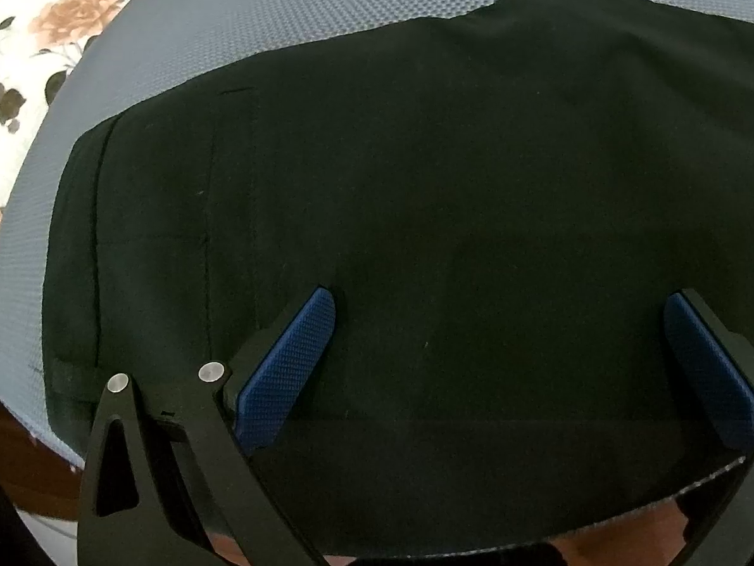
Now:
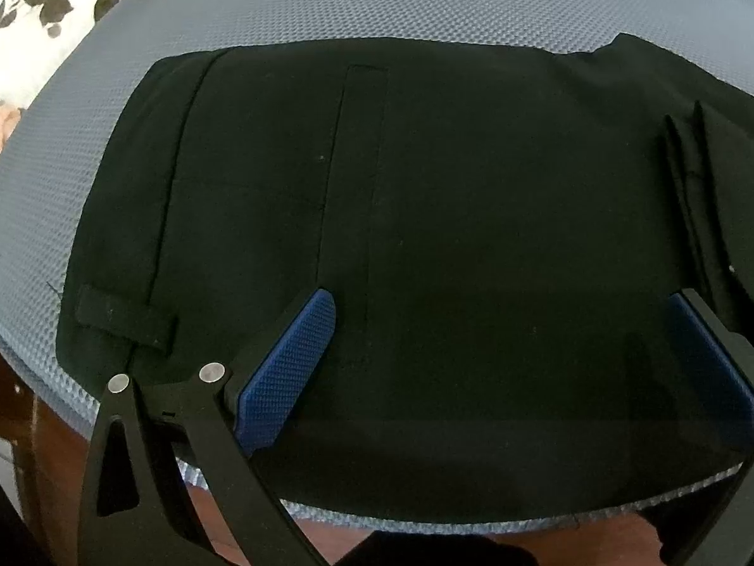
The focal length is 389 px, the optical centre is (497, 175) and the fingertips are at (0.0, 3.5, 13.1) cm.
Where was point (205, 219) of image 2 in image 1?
[121, 277]
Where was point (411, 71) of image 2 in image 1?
[279, 80]
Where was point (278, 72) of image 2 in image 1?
[158, 119]
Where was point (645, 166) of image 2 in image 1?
[569, 113]
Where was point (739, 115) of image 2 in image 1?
[691, 35]
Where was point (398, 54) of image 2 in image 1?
[264, 67]
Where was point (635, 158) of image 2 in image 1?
[554, 107]
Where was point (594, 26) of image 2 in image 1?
out of view
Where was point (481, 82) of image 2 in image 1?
[353, 69]
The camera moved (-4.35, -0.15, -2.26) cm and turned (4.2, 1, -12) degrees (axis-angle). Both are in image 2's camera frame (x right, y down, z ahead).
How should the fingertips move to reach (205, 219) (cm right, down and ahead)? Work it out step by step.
Same point in image 1: (121, 277)
Lens distortion: too large to triangulate
Depth ≈ 10.5 cm
Right of the camera ≈ -9.9 cm
Down from the camera ≈ 1.5 cm
Offset = (right, down, depth) - fingertips = (-9.9, 1.5, 10.5) - (0.0, 3.5, 13.1) = (-9.9, -2.0, -2.6) cm
Between the fingers? no
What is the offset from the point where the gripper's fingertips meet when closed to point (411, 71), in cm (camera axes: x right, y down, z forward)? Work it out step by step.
Same point in image 1: (279, 80)
Lens distortion: too large to triangulate
Depth ≈ 15.9 cm
Right of the camera ≈ -3.7 cm
Down from the camera ≈ -4.4 cm
Offset = (right, down, depth) - fingertips = (-3.7, -4.4, 15.9) - (0.0, 3.5, 13.1) = (-3.7, -7.9, 2.8) cm
Between the fingers? no
